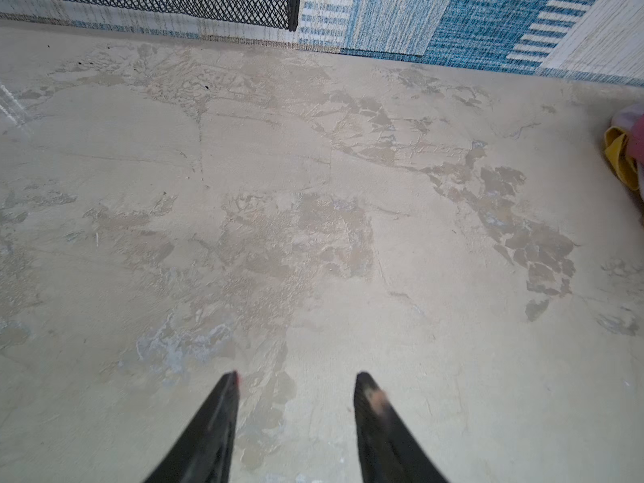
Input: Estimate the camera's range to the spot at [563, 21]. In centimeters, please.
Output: It's 42cm away.
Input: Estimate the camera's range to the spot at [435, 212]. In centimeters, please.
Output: It's 30cm away.
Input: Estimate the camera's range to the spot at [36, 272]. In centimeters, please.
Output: It's 19cm away.
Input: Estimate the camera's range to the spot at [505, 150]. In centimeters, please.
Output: It's 36cm away.
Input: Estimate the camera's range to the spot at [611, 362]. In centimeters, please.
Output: It's 27cm away.
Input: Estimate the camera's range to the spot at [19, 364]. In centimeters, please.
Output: It's 17cm away.
